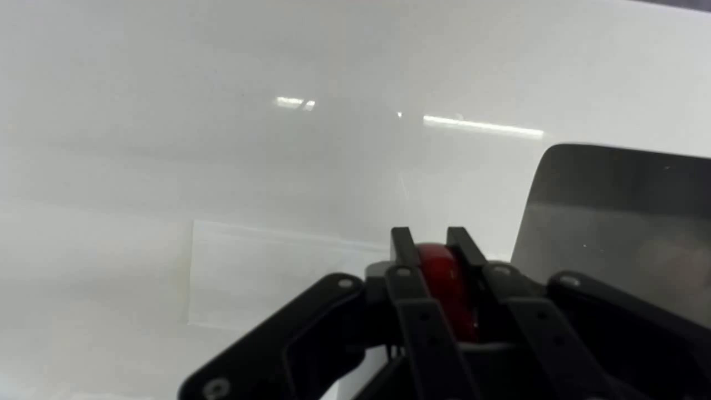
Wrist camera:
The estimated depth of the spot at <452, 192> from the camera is 27.7 centimetres.
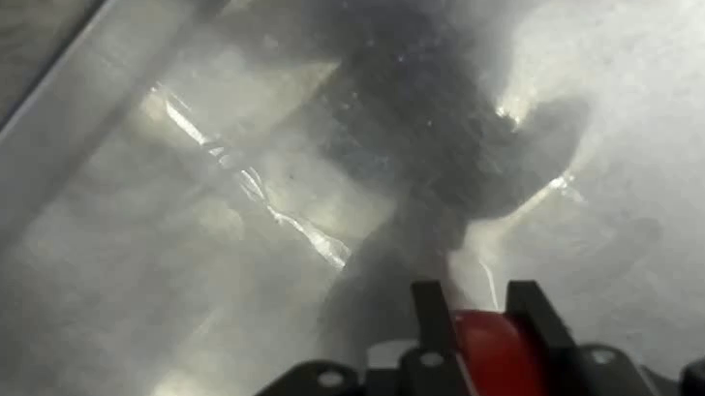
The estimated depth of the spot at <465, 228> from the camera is 21.2 centimetres.
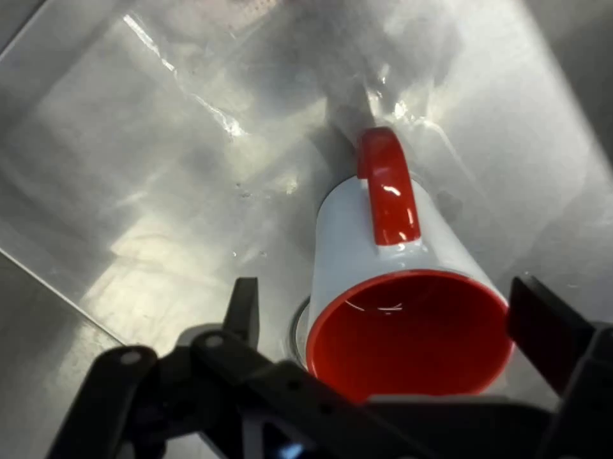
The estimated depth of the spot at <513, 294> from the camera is 15.9 centimetres.
